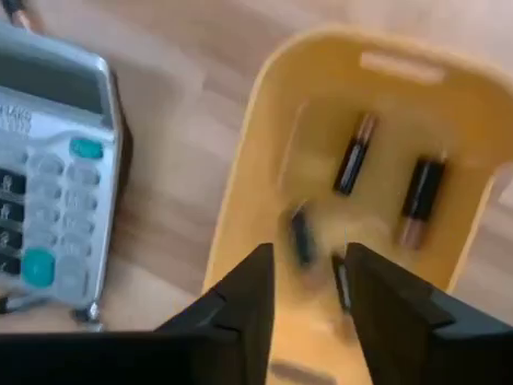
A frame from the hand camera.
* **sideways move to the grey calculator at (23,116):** 14.3 centimeters to the left
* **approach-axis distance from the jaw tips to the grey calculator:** 8.7 centimeters
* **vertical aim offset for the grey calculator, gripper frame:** 3.2 centimeters up
